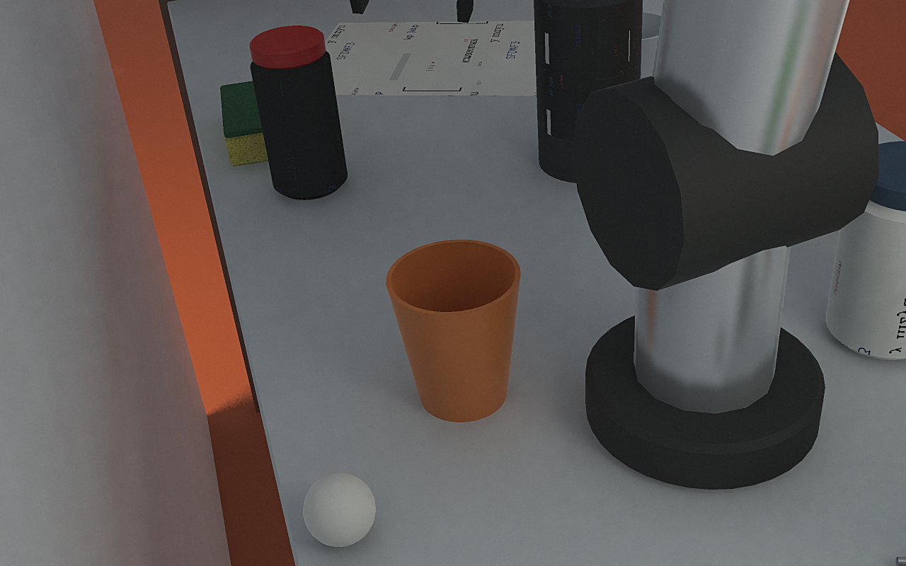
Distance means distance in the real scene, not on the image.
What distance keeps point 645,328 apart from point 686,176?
13.3cm

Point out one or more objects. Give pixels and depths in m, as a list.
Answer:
- ball (339,509): 0.556 m
- cup (457,342): 0.609 m

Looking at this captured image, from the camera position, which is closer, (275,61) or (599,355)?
(599,355)

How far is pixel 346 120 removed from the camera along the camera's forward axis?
3.406 feet

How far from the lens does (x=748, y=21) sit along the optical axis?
45.1 centimetres

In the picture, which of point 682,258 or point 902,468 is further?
point 902,468

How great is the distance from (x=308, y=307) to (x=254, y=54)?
0.221m

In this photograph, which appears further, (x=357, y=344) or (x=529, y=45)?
(x=529, y=45)

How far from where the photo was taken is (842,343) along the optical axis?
68.3 centimetres

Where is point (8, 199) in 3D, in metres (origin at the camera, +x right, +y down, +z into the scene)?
(-0.212, -0.040, 0.499)

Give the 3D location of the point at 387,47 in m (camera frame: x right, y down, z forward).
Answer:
(-0.075, -0.269, 1.193)

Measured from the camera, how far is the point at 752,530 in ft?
1.859

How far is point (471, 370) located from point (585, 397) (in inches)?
3.03

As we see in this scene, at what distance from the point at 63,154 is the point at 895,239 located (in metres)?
0.551

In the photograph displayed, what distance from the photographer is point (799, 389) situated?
606mm

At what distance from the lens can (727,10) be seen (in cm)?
45.1

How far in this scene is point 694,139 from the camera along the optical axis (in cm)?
48.9

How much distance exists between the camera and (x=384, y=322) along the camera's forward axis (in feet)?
2.465
